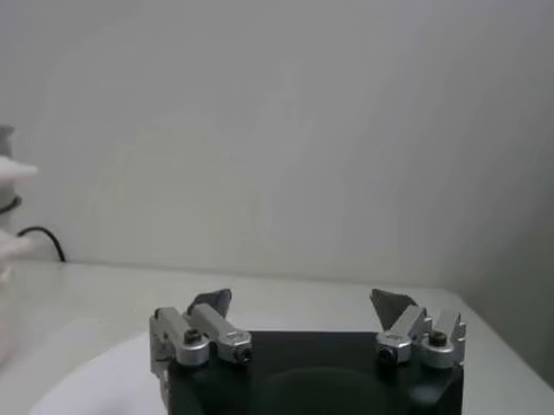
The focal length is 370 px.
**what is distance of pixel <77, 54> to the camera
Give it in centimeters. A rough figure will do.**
55cm.

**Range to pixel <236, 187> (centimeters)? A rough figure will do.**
58cm.

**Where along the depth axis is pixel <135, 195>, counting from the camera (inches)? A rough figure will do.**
23in.

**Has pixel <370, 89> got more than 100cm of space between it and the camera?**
No.

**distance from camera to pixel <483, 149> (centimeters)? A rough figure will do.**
54cm.

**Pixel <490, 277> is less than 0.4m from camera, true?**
No.

